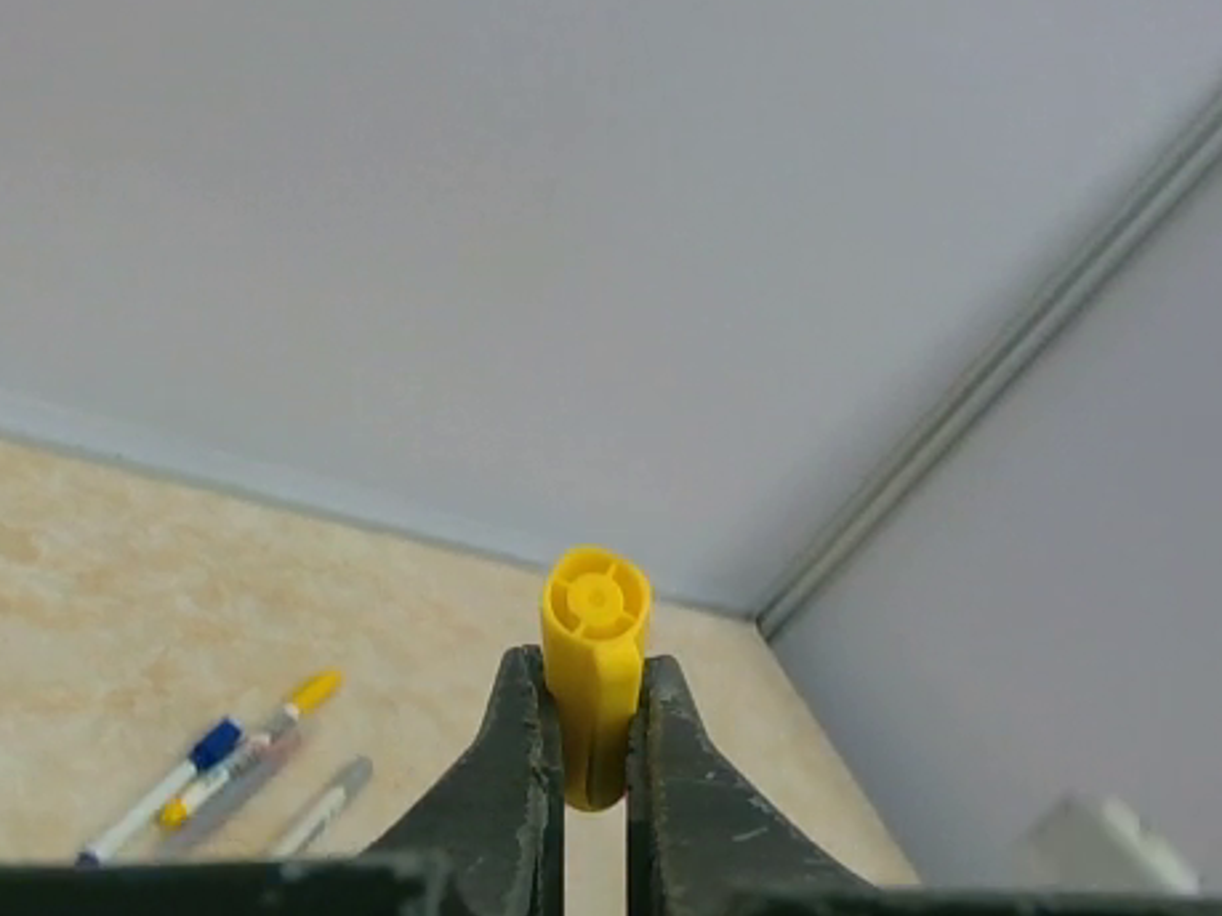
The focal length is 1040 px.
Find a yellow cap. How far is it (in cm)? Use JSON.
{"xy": [595, 611], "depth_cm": 11.6}
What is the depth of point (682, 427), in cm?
81.3
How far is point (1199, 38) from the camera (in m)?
0.747
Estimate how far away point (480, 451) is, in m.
0.750
